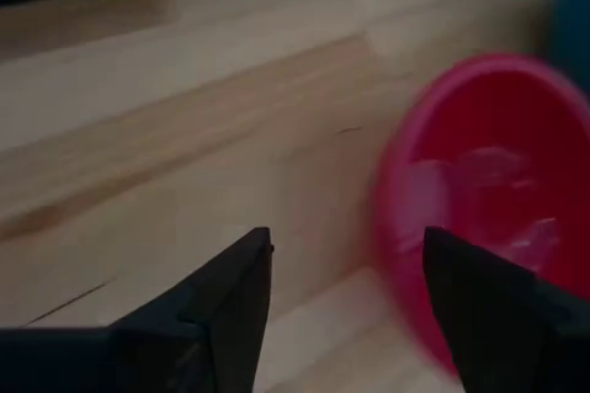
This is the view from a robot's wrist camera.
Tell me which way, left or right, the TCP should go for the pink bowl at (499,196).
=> right
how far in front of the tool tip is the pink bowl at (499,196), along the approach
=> around 6.4 cm
